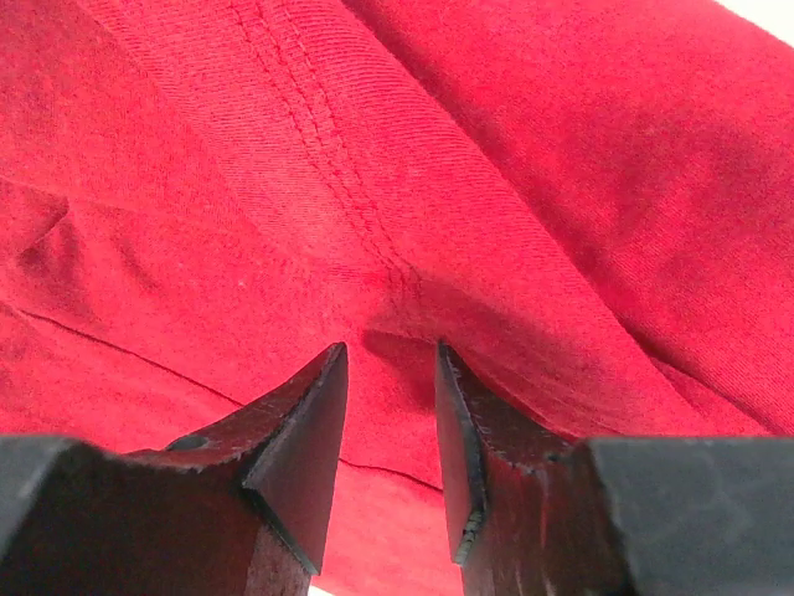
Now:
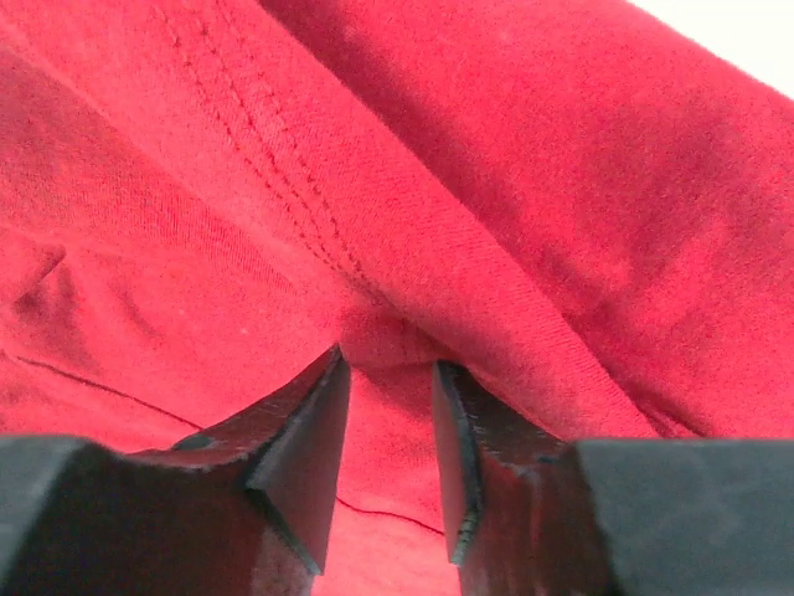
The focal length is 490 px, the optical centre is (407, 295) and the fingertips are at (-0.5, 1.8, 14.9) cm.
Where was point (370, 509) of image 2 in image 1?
[364, 464]
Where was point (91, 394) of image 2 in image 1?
[92, 349]
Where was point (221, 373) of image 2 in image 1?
[219, 327]
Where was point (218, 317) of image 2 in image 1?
[217, 270]
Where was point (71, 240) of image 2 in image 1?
[71, 193]
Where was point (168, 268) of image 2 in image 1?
[167, 220]
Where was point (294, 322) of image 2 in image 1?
[291, 275]
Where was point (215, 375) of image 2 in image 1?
[213, 330]
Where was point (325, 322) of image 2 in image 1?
[323, 275]
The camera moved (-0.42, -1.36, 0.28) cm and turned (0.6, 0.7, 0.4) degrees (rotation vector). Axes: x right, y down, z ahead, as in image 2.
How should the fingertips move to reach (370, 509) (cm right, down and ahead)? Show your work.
Match in image 1: (364, 464)
Lens distortion: small
Without the rotation = (364, 464) rotated by (-0.6, -0.7, -0.4) degrees = (359, 470)
Parallax in y = 470 - 509 = -39 px
Pixels from centre = 470 - 295 = 175 px
Depth = (focal length · move down - pixels from centre · move ahead) / parallax = (490 · (-1.36) - 175 · 0.28) / (-39) = (-666.4 - 49) / (-39) = -715.4 / (-39) = 18.3 cm
Right of the camera = (x - centre x) · depth / focal length = (370 - 407) · 18.3 / 490 = -1.4 cm
Down from the camera = (y - centre y) · depth / focal length = (509 - 295) · 18.3 / 490 = 8.0 cm
Offset = (right, down, depth) - fingertips = (-1.4, 8.0, 18.3) - (-0.5, 1.8, 14.9) = (-0.9, 6.2, 3.4) cm
Between the fingers? no
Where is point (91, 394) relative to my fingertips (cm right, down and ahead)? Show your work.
Match in image 1: (92, 349)
Lens distortion: small
Without the rotation = (92, 349) rotated by (-0.6, -0.7, -0.4) degrees = (83, 357)
Parallax in y = 357 - 394 = -37 px
Pixels from centre = 357 - 295 = 62 px
Depth = (focal length · move down - pixels from centre · move ahead) / parallax = (490 · (-1.36) - 62 · 0.28) / (-37) = (-666.4 - 17.36) / (-37) = -683.76 / (-37) = 18.5 cm
Right of the camera ≈ -12.1 cm
Down from the camera ≈ 3.8 cm
Offset = (right, down, depth) - fingertips = (-12.1, 3.8, 18.5) - (-0.5, 1.8, 14.9) = (-11.6, 2.0, 3.6) cm
Between the fingers? no
